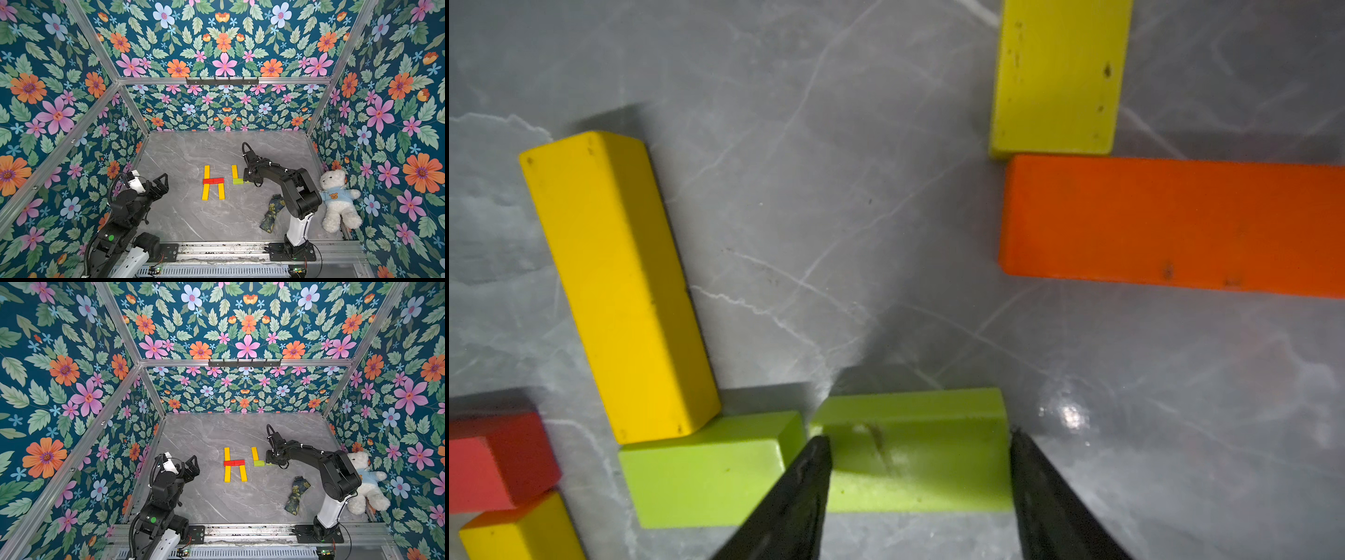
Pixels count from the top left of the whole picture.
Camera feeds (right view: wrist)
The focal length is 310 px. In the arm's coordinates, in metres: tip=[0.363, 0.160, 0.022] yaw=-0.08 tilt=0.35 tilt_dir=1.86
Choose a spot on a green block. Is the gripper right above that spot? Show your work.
Green block: pixel (914, 485)
Where the gripper would land: (908, 454)
Error right in the image: about 0.002 m
Error up in the image: about -0.005 m
Image right, in the arm's axes = (cos(yaw), sin(yaw)) = (cos(-0.08), sin(-0.08)) = (0.997, -0.080)
Image up, in the arm's axes = (-sin(yaw), cos(yaw)) = (0.080, 0.997)
Move = error right * image right + error up * image up = 0.002 * (0.997, -0.080) + (-0.005) * (0.080, 0.997) = (0.002, -0.005) m
Goal = tip + move = (0.363, 0.160) + (0.002, -0.005) = (0.365, 0.155) m
Length of the move = sqrt(0.002^2 + (-0.005)^2) = 0.005 m
Lined up (within 0.02 m)? 0.005 < 0.02, so yes
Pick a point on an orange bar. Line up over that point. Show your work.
Orange bar: pixel (1176, 222)
Where the gripper would land: (908, 454)
Error right in the image: about 0.065 m
Error up in the image: about 0.065 m
Image right, in the arm's axes = (cos(yaw), sin(yaw)) = (cos(-0.08), sin(-0.08)) = (0.997, -0.080)
Image up, in the arm's axes = (-sin(yaw), cos(yaw)) = (0.080, 0.997)
Move = error right * image right + error up * image up = 0.065 * (0.997, -0.080) + 0.065 * (0.080, 0.997) = (0.070, 0.060) m
Goal = tip + move = (0.363, 0.160) + (0.070, 0.060) = (0.433, 0.220) m
Length of the move = sqrt(0.070^2 + 0.060^2) = 0.092 m
Lined up already (within 0.02 m)? 0.092 >= 0.02, so no
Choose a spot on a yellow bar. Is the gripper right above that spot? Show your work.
Yellow bar: pixel (614, 285)
Where the gripper would land: (908, 454)
Error right in the image: about -0.090 m
Error up in the image: about 0.047 m
Image right, in the arm's axes = (cos(yaw), sin(yaw)) = (cos(-0.08), sin(-0.08)) = (0.997, -0.080)
Image up, in the arm's axes = (-sin(yaw), cos(yaw)) = (0.080, 0.997)
Move = error right * image right + error up * image up = -0.090 * (0.997, -0.080) + 0.047 * (0.080, 0.997) = (-0.086, 0.054) m
Goal = tip + move = (0.363, 0.160) + (-0.086, 0.054) = (0.277, 0.214) m
Length of the move = sqrt((-0.086)^2 + 0.054^2) = 0.102 m
Lined up (within 0.02 m)? 0.102 >= 0.02, so no
